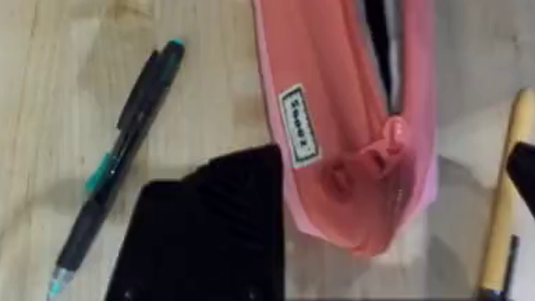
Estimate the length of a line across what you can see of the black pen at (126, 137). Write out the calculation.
Physical size ≈ 14.6 cm
Edges: (47, 300), (174, 41)
Size in pixels = √((174 − 47)² + (300 − 41)²) = 288 px
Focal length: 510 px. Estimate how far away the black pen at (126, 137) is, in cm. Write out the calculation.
Distance = focal length × physical size / size in pixels = 510 × 14.6 / 288 = 25.9 cm
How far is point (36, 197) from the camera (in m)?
0.261
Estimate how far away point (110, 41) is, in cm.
28.1
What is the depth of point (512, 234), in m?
0.274
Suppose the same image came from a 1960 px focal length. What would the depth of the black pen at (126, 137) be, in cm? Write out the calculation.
Distance = focal length × physical size / size in pixels = 1960 × 14.6 / 288 = 99.4 cm
